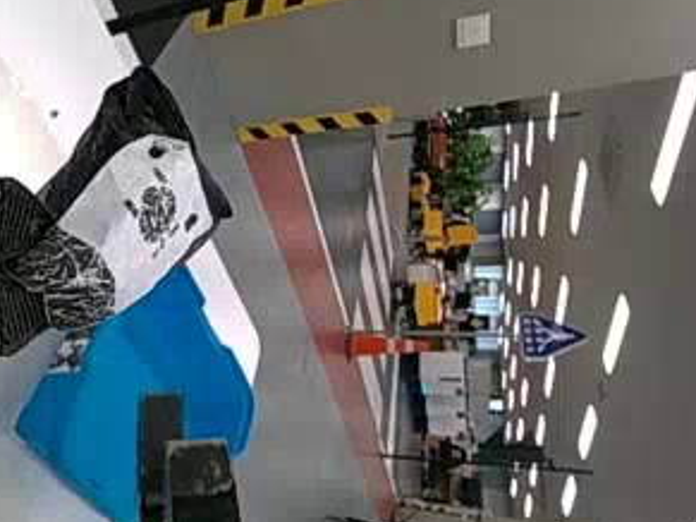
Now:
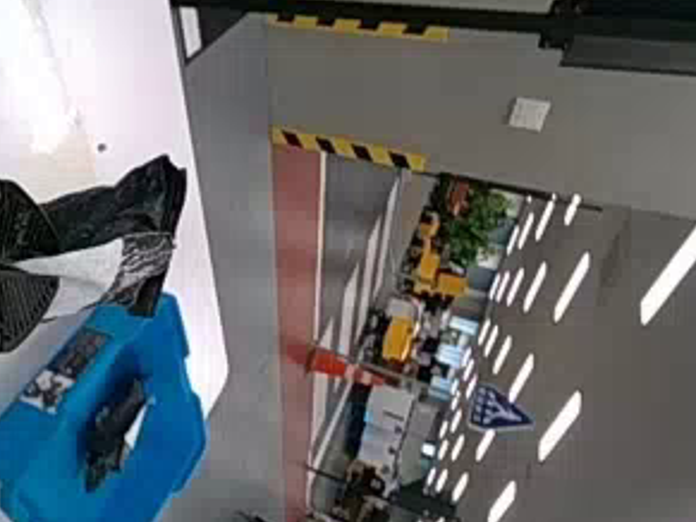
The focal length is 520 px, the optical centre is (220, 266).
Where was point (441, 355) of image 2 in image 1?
[476, 308]
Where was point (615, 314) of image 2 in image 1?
[629, 207]
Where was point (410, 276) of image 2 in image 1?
[419, 239]
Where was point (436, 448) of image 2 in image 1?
[504, 401]
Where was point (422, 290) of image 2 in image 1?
[435, 249]
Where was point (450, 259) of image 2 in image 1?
[453, 211]
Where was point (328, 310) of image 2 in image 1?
[350, 291]
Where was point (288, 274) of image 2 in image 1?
[299, 269]
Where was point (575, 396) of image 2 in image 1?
[620, 300]
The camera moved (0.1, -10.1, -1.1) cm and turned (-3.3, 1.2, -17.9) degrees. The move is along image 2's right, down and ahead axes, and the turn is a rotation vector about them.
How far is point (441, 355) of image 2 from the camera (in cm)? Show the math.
In image 1: (476, 308)
Lens distortion: small
Without the rotation = (476, 308) rotated by (3.3, -1.2, 17.9) degrees = (441, 352)
Disparity in y = 352 - 355 = -3 px, too small to triangulate
Depth by eye ≈ 936.8 cm
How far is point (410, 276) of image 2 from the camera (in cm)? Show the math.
In image 1: (419, 239)
Lens distortion: small
Without the rotation = (419, 239) rotated by (3.3, -1.2, 17.9) degrees = (410, 270)
Disparity in y = 270 - 276 = -6 px, too small to triangulate
Depth by eye ≈ 944.1 cm
